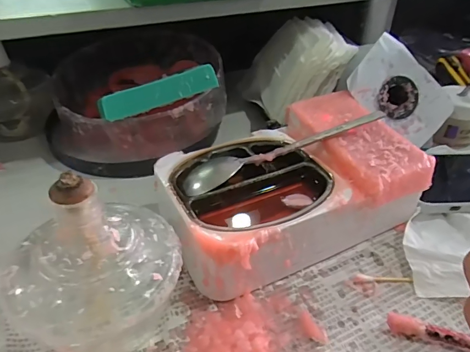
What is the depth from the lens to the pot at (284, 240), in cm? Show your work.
Opposite edges: (182, 260), (433, 157)
Physical size across the view: about 21.3 cm
Size in the image = sqrt((433 - 182)^2 + (260 - 157)^2) = 271 px
Focal length: about 380 px
Distance = focal length * physical size / size in the image = 380 * 21.3 / 271 = 29.9 cm
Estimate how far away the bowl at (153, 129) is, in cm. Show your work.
Opposite edges: (53, 101), (227, 101)
Physical size across the view: about 19.2 cm
Size in the image = 227 - 53 = 174 px
Distance = focal length * physical size / size in the image = 380 * 19.2 / 174 = 41.9 cm
